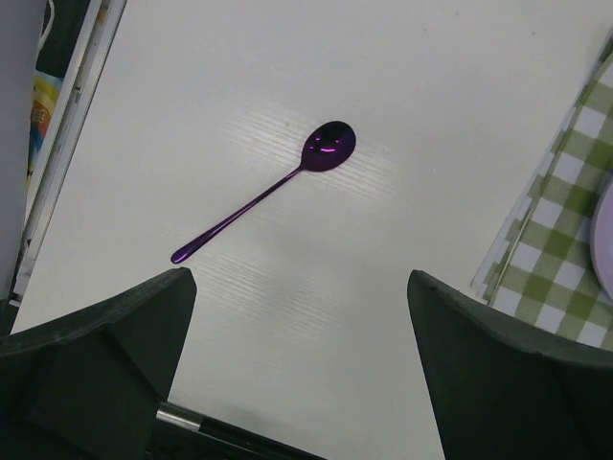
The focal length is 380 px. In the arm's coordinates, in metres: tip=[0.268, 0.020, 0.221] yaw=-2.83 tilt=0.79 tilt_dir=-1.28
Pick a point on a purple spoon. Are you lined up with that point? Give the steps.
Purple spoon: pixel (330, 144)
Going straight down, the gripper lands at: (304, 228)
Error right in the picture ≈ 0.023 m
Error up in the picture ≈ 0.078 m
Picture right, in the arm's axes = (cos(yaw), sin(yaw)) = (cos(-2.83), sin(-2.83)) = (-0.952, -0.307)
Picture up, in the arm's axes = (-sin(yaw), cos(yaw)) = (0.307, -0.952)
Move = error right × picture right + error up × picture up = 0.023 × (-0.952, -0.307) + 0.078 × (0.307, -0.952) = (0.002, -0.081) m
Goal = tip + move = (0.268, 0.020) + (0.002, -0.081) = (0.270, -0.061) m
Distance to move = √(0.002² + (-0.081)²) = 0.081 m
Lined up (within 0.02 m)? 0.081 ≥ 0.02, so no
